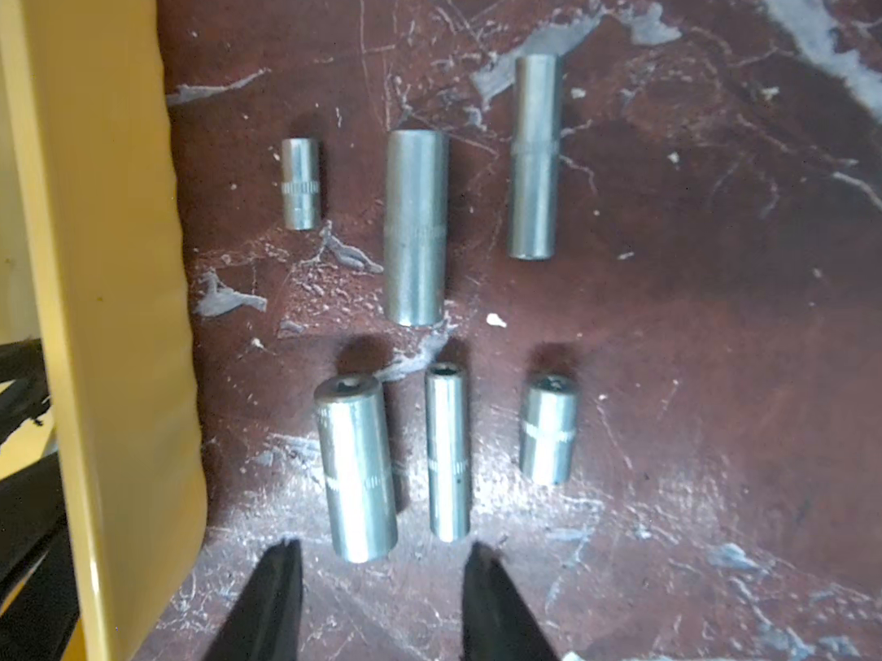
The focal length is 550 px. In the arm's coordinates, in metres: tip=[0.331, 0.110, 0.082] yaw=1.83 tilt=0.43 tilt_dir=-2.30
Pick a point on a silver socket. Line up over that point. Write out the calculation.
Silver socket: at (347, 398)
Going straight down, the gripper lands at: (433, 426)
Gap right in the image ≈ -0.023 m
Gap up in the image ≈ 0.008 m
Image right, in the arm's axes = (cos(yaw), sin(yaw)) = (cos(1.83), sin(1.83)) = (-0.256, 0.967)
Image up, in the arm's axes = (-sin(yaw), cos(yaw)) = (-0.967, -0.256)
Move = gap right · image right + gap up · image up = -0.023 · (-0.256, 0.967) + 0.008 · (-0.967, -0.256) = (-0.002, -0.024) m
Target = tip + move = (0.331, 0.110) + (-0.002, -0.024) = (0.329, 0.086) m
Length of the move = √((-0.002)² + (-0.024)²) = 0.024 m
Already lined up (within 0.02 m)? 0.024 ≥ 0.02, so no
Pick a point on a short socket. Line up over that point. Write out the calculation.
Short socket: at (299, 151)
Going straight down, the gripper lands at: (433, 426)
Gap right in the image ≈ -0.038 m
Gap up in the image ≈ 0.072 m
Image right, in the arm's axes = (cos(yaw), sin(yaw)) = (cos(1.83), sin(1.83)) = (-0.256, 0.967)
Image up, in the arm's axes = (-sin(yaw), cos(yaw)) = (-0.967, -0.256)
Move = gap right · image right + gap up · image up = -0.038 · (-0.256, 0.967) + 0.072 · (-0.967, -0.256) = (-0.060, -0.055) m
Target = tip + move = (0.331, 0.110) + (-0.060, -0.055) = (0.271, 0.055) m
Length of the move = √((-0.060)² + (-0.055)²) = 0.081 m
Already lined up (within 0.02 m)? 0.081 ≥ 0.02, so no
